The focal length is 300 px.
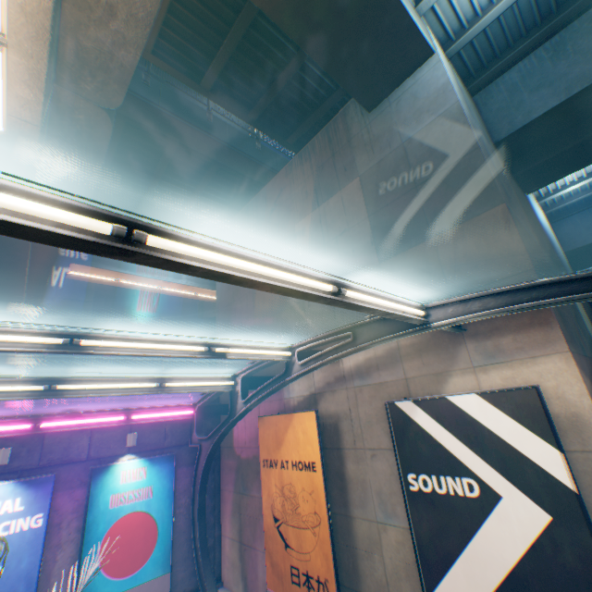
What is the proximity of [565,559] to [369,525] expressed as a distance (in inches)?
159

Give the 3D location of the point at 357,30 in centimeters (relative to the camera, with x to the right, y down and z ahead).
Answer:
(148, -637, 711)

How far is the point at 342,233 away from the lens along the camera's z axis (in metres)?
9.19

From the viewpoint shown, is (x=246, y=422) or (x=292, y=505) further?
(x=246, y=422)

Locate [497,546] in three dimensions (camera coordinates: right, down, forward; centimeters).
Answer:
(305, 380, 449)

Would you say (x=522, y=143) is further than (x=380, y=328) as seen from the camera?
Yes

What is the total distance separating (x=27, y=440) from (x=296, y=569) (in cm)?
846

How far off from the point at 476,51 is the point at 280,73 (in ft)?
20.1

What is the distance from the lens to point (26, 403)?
9.06m

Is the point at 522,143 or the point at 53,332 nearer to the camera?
the point at 53,332

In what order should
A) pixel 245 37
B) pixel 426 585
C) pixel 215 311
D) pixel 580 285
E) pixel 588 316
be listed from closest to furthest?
pixel 580 285 → pixel 426 585 → pixel 245 37 → pixel 588 316 → pixel 215 311

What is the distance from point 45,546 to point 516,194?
671 inches

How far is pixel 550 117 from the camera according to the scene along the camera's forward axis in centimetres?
902

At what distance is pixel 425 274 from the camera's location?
22.8 ft

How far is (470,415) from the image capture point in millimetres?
5043

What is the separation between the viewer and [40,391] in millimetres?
6391

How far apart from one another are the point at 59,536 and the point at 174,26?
14808 millimetres

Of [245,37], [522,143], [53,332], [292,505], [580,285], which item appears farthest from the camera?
[522,143]

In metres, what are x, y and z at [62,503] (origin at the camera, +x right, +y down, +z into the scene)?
(-6.97, 6.20, 8.84)

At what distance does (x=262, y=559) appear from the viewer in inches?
373

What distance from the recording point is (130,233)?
7.30ft

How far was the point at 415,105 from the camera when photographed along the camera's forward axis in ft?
26.1

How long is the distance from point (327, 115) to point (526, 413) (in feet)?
35.9
